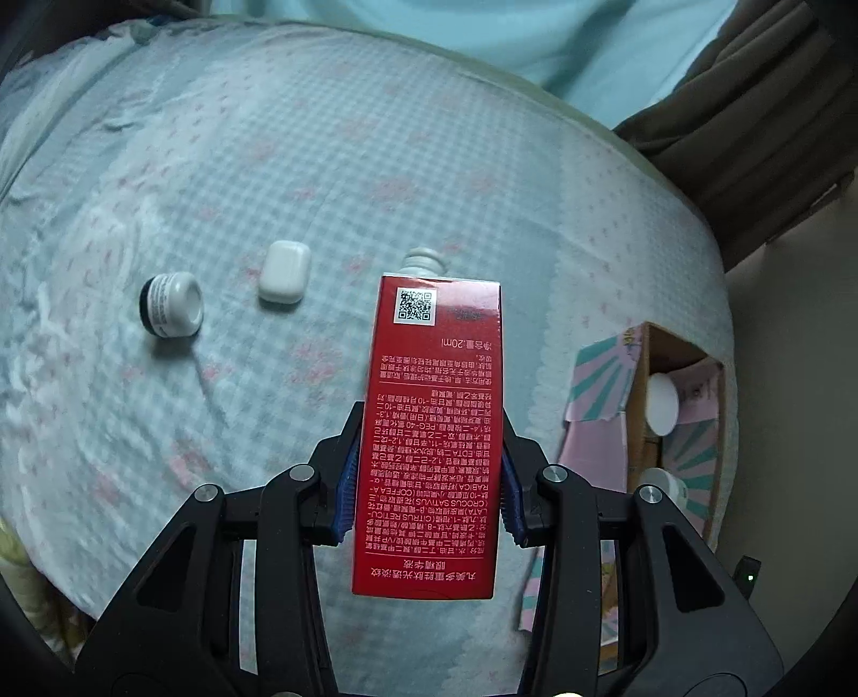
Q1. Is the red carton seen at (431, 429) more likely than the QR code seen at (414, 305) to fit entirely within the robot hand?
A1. no

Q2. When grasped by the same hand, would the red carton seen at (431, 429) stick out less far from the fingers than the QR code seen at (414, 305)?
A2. no

